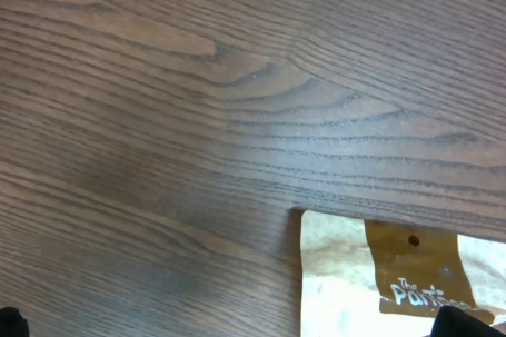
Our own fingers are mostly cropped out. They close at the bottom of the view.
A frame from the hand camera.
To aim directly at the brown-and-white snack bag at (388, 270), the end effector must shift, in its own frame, down.
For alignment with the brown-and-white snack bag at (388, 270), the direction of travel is right.
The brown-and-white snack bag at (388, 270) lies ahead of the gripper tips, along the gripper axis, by 12.6 cm.
